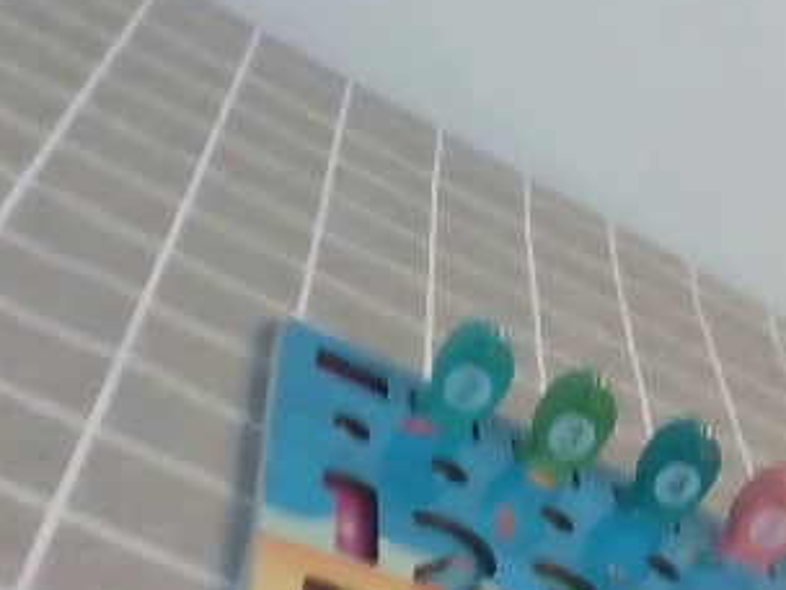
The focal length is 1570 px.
What's the minimum gripper opening that fits around the brighter green fish peg near (572, 423)? Answer in millimetres. A rough figure will do. Spell it out. twenty-five millimetres
What would a ruler say the small teal fish-shaped wooden peg near (469, 379) is, lengthwise? Answer in millimetres. A rough figure will do. Spell it out. thirty-eight millimetres
In the real world, how wide is the small teal fish-shaped wooden peg near (469, 379)? Answer in millimetres. A rough figure will do. Spell it out. twenty-three millimetres
longest dimension the brighter green fish peg near (572, 423)
Answer in millimetres. A rough figure will do. Spell it out. thirty-nine millimetres
Find the distance between the small teal fish-shaped wooden peg near (469, 379) and the camera. Answer in millimetres. A rough figure will do. Spell it out. four hundred eighty-seven millimetres
